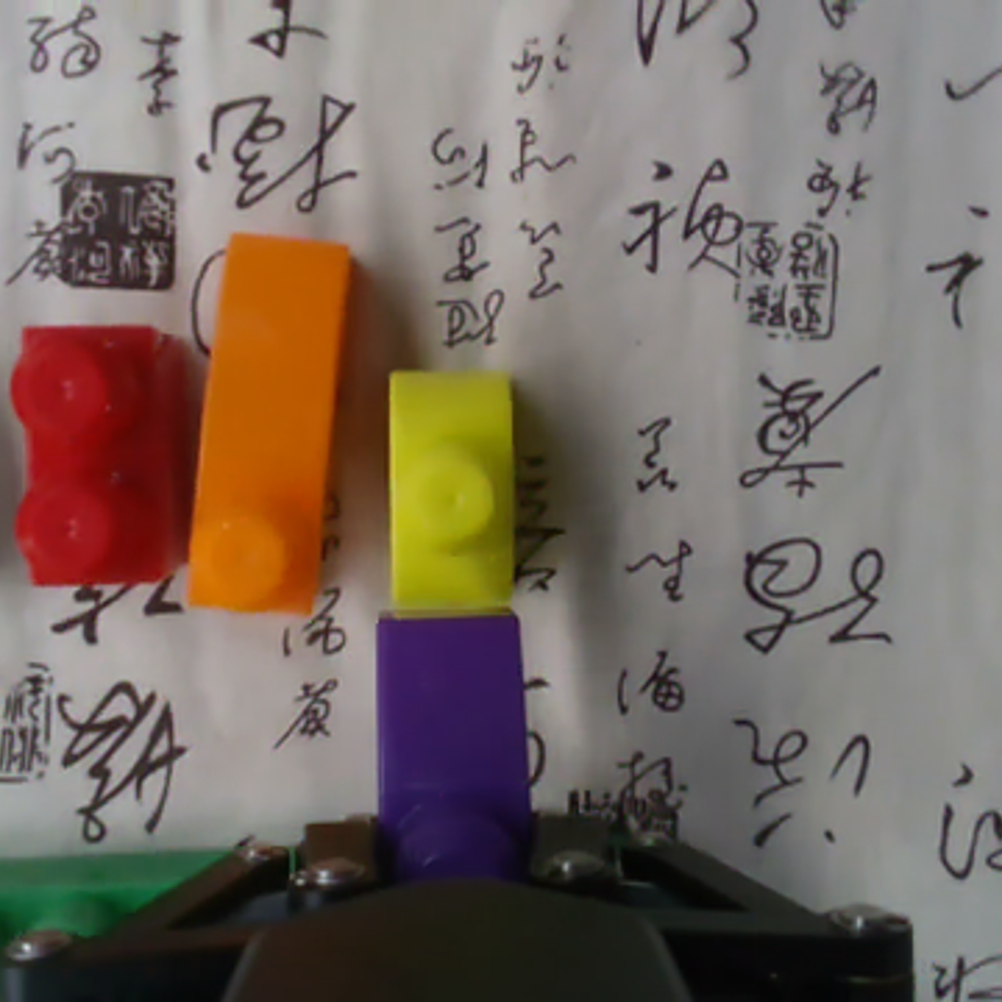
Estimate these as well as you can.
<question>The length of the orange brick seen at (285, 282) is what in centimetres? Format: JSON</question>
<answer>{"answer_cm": 9.5}</answer>
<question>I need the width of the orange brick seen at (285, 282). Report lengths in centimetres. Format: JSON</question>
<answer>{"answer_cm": 3.0}</answer>
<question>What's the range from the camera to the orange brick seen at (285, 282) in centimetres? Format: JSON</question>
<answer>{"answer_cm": 31.2}</answer>
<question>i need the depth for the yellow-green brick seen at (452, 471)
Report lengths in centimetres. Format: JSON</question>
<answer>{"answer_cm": 28.7}</answer>
